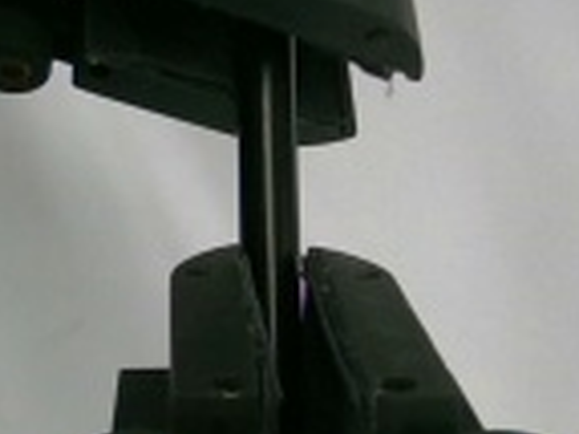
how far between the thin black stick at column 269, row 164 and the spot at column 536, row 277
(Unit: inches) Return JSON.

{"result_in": 5.1}

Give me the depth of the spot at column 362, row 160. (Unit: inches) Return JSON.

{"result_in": 8.4}

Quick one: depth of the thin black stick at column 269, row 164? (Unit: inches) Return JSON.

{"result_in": 3.7}

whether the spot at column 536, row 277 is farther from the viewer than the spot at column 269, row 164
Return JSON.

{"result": true}

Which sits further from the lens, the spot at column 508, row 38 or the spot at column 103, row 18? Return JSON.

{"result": "spot at column 508, row 38"}

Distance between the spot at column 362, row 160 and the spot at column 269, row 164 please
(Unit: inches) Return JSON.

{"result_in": 4.9}

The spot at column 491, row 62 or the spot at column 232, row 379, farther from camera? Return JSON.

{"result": "spot at column 491, row 62"}

